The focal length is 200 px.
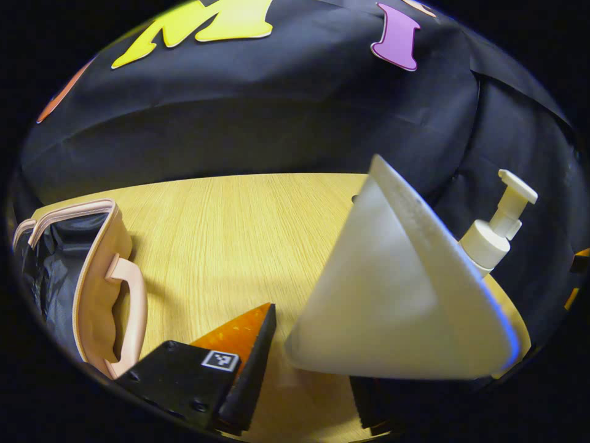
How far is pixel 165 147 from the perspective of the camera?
1.027 feet

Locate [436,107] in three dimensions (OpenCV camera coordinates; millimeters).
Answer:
(417, -400, 369)

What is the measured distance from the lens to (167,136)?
298mm

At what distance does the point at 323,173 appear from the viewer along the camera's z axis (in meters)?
0.474

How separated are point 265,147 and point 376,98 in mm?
308

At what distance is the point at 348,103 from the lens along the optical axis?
0.357 meters

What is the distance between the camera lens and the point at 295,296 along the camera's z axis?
0.187m

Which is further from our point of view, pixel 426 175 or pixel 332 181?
pixel 426 175

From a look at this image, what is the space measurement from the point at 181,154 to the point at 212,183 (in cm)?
10.6

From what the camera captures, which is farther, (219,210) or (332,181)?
(332,181)

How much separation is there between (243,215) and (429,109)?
1.988ft

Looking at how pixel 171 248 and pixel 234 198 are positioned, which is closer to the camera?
pixel 171 248

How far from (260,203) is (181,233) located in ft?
0.461

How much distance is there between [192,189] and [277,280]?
0.877 ft

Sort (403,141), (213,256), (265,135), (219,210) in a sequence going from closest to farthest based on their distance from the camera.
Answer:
(213,256) < (219,210) < (265,135) < (403,141)

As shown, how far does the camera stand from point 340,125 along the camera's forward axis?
1.292 feet

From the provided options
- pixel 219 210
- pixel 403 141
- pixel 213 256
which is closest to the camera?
pixel 213 256

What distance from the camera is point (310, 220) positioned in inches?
11.68

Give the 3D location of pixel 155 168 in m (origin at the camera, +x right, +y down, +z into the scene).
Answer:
(-0.311, -0.132, 0.331)

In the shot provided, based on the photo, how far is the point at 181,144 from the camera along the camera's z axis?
1.060 ft

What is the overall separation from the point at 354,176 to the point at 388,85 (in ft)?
0.996

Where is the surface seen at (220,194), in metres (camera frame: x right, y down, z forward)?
(-0.137, -0.056, 0.334)

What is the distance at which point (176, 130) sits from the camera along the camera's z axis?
298 millimetres
